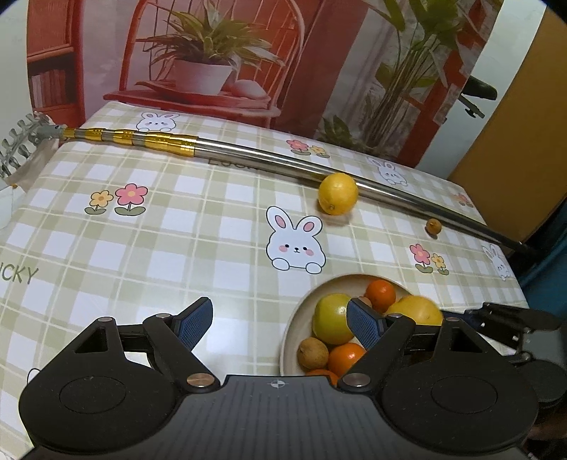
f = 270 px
Which is farther away in this picture, the lemon at 337,197 or the tiny orange fruit at 345,355? -> the lemon
Looking at the picture, what's the actual width of the lemon at 337,197? -> 54 millimeters
Work out how far the long metal rod at 180,144 is from the camera's viewpoint. -> 342 millimeters
I'd like the distance from the camera to the plate at 351,285. -> 272 millimeters
